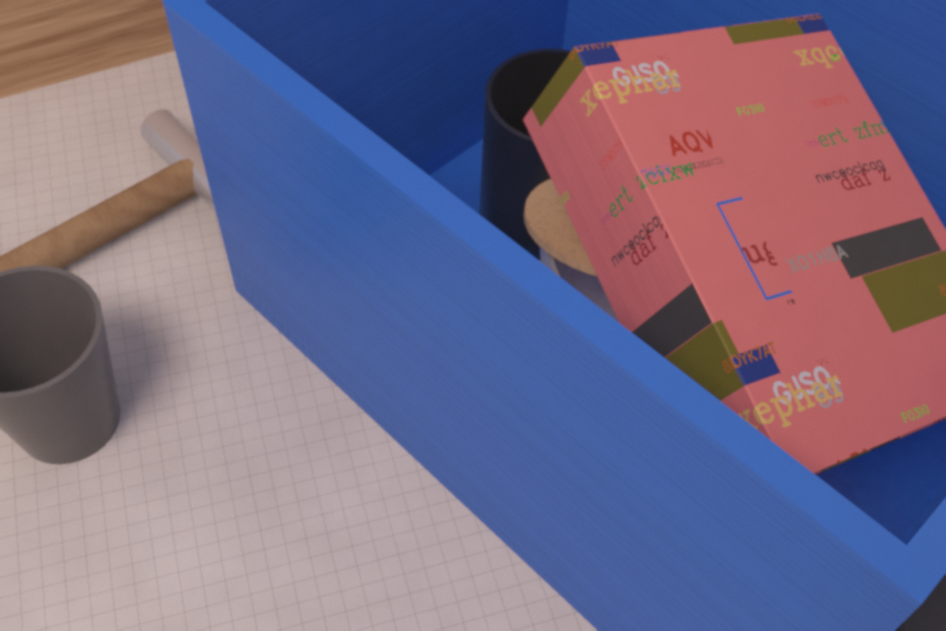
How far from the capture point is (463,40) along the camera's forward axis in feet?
2.146

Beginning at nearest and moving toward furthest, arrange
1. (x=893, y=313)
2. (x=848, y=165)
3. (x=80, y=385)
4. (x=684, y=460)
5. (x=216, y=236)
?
1. (x=684, y=460)
2. (x=893, y=313)
3. (x=848, y=165)
4. (x=80, y=385)
5. (x=216, y=236)

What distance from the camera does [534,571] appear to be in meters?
0.558

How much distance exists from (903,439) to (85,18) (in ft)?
1.995

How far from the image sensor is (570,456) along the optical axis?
17.56 inches

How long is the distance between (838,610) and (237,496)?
335 millimetres

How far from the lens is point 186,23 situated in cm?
47.9

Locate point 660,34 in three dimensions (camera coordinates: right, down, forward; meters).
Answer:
(0.120, -0.180, 0.670)

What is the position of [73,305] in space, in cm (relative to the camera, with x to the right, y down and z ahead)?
(-21.6, -0.6, 56.7)

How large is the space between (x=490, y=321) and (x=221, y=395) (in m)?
0.248

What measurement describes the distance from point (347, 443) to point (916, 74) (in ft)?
1.208

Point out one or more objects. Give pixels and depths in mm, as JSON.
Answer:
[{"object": "hammer", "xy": [127, 202], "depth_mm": 670}, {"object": "cup", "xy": [44, 349], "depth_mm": 594}]

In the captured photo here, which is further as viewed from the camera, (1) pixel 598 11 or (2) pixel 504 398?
(1) pixel 598 11

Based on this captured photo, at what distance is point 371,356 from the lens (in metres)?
0.551

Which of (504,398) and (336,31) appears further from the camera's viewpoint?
(336,31)

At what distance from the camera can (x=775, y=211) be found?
45.8cm

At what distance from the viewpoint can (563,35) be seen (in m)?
0.738

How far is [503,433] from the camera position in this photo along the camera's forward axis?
1.586 ft
